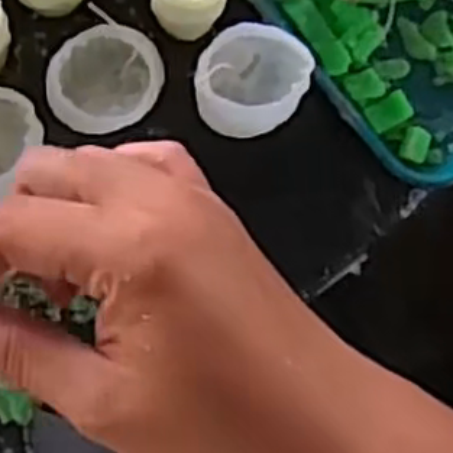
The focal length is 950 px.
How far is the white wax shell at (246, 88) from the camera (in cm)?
64.6
